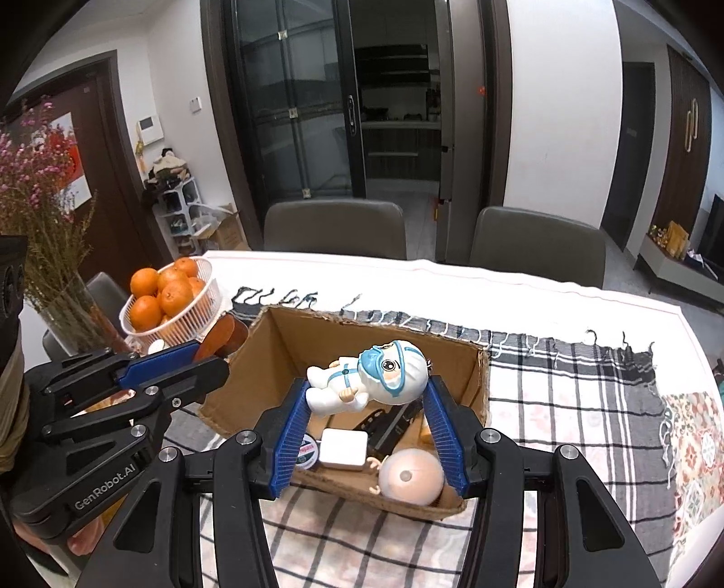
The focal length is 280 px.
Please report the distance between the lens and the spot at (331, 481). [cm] 16.3 cm.
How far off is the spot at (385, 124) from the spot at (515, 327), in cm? 302.4 cm.
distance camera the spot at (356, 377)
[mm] 109 mm.
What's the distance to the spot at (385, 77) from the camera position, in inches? 95.7 in.
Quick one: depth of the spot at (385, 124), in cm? 260.3 cm.
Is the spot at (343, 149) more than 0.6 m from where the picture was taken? Yes.
